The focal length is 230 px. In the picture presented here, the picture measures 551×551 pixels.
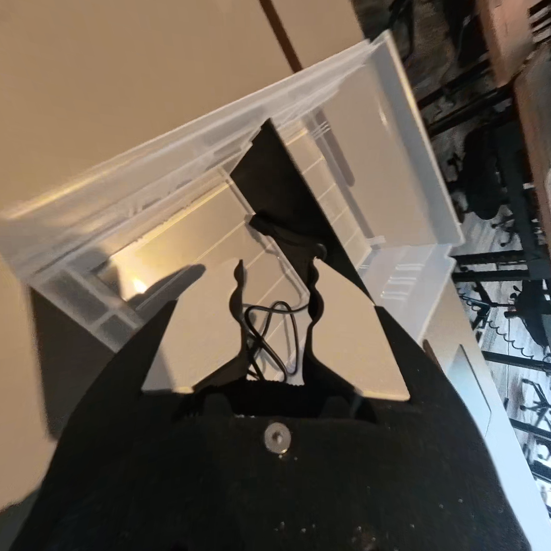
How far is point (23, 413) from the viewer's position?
0.14 meters

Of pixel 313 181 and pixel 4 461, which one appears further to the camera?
pixel 313 181

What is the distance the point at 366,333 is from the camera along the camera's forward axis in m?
0.08

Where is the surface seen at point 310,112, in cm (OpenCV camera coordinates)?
(3.4, -15.7, 22.3)

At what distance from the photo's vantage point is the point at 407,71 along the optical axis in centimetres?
194.5

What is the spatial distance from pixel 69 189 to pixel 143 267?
0.11 metres

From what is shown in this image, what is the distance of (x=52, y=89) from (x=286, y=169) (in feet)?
0.53

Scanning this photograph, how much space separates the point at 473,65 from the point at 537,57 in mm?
308

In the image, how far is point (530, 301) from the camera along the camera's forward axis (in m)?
1.81

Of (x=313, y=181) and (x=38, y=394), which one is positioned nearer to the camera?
(x=38, y=394)

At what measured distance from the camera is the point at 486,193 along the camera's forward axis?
1538mm

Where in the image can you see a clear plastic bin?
(178, 143)

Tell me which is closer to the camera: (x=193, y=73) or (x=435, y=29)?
(x=193, y=73)

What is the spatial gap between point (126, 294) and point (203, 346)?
12.8 centimetres

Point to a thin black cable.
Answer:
(268, 322)

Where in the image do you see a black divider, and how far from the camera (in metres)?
[283, 184], 0.171 metres

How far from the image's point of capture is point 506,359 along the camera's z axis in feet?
7.17

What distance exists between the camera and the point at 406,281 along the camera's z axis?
250mm

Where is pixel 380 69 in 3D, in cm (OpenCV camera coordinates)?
(9.1, -17.7, 19.8)

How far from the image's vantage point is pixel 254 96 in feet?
0.39
